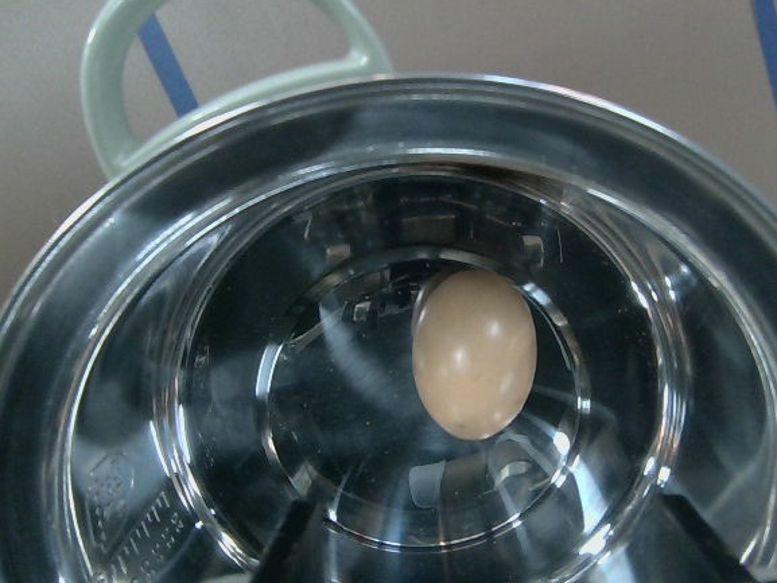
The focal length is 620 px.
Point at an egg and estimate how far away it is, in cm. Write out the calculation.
Pixel: (474, 330)
Edge pixels: (474, 269), (474, 439)
Size in the image = 439 − 269 = 170 px
Real size ≈ 6.7 cm
Depth = focal length × real size / size in the image = 620 × 6.7 / 170 = 24.4 cm
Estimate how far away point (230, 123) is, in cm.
13.6
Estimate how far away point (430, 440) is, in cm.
26.0
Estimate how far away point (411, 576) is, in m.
0.270
